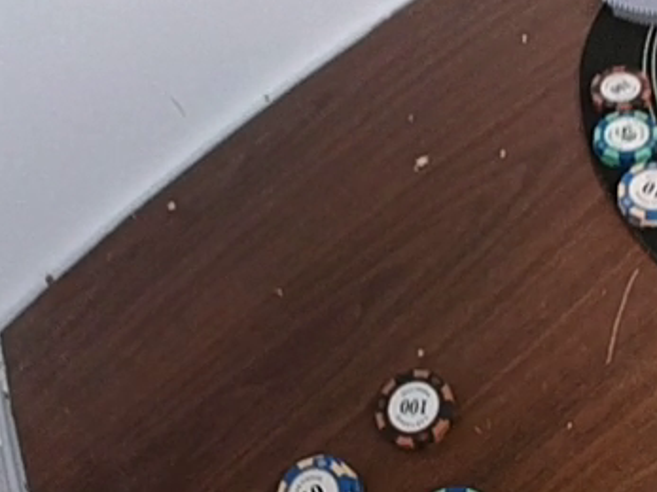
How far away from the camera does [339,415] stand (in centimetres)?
33.3

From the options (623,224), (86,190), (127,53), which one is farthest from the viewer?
(86,190)

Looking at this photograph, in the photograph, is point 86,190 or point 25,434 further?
point 86,190

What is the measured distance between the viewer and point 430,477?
291 mm

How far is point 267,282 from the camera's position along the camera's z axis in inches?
16.34

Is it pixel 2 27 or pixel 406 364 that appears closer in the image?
pixel 406 364

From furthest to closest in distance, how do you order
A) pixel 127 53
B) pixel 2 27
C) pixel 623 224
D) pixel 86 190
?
pixel 86 190 > pixel 127 53 > pixel 2 27 > pixel 623 224

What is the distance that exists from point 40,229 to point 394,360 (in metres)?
0.362

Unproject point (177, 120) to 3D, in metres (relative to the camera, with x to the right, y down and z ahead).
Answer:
(-0.134, -0.110, 0.544)

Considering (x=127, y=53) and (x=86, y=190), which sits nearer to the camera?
(x=127, y=53)

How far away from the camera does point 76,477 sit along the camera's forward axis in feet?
1.270

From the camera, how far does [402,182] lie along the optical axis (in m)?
0.417

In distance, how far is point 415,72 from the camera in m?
0.484

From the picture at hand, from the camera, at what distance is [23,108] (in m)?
0.473

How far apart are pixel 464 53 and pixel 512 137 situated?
0.109m

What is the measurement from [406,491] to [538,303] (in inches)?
4.69

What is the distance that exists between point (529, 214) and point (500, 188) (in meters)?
0.029

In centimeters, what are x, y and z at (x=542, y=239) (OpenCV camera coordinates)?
(12.0, -0.4, 34.3)

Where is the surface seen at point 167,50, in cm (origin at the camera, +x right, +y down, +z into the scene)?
(-13.6, -16.2, 50.5)

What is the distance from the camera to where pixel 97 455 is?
39.2 cm

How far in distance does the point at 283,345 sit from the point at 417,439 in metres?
0.114

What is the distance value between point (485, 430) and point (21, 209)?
0.429 metres

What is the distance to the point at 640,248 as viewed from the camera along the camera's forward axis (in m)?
0.311
